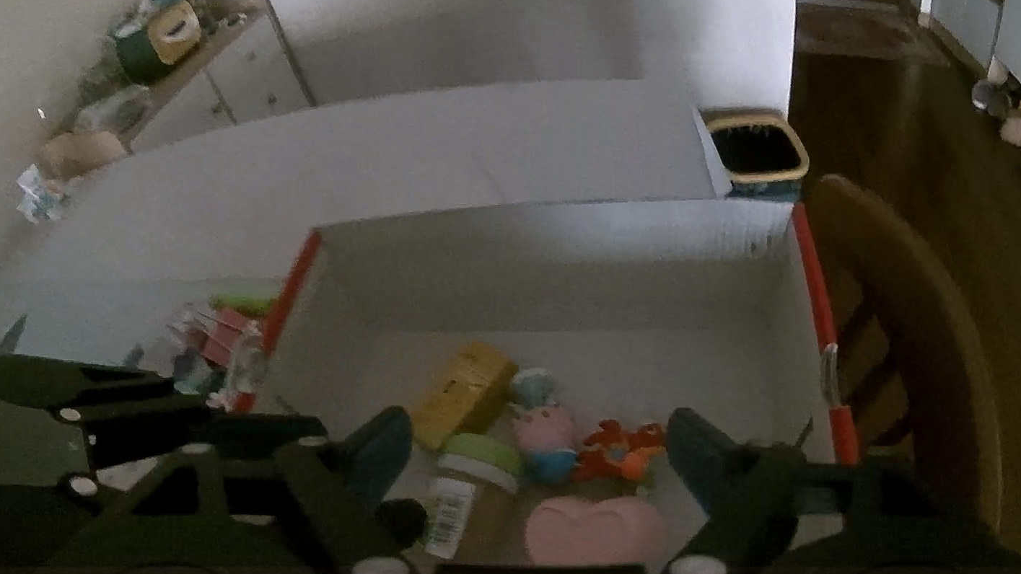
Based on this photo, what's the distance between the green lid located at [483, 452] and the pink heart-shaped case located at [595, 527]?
About 2.6 inches.
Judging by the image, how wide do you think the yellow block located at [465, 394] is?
About 1.5 inches.
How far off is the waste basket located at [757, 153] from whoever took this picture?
About 43.1 inches.
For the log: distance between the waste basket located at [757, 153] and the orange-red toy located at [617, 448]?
About 40.4 inches.
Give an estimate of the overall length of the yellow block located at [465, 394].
About 2.8 inches.
